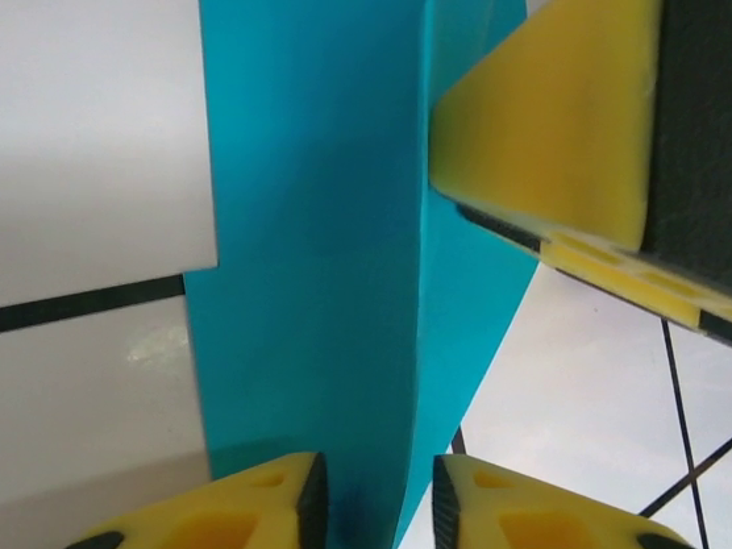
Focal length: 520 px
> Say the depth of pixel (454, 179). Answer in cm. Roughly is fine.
8 cm
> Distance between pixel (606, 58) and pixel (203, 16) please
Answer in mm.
76 mm
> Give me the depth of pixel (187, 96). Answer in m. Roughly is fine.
0.10 m
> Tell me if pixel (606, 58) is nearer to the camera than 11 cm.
Yes
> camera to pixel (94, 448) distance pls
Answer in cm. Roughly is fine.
8 cm
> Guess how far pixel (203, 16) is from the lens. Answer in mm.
100 mm
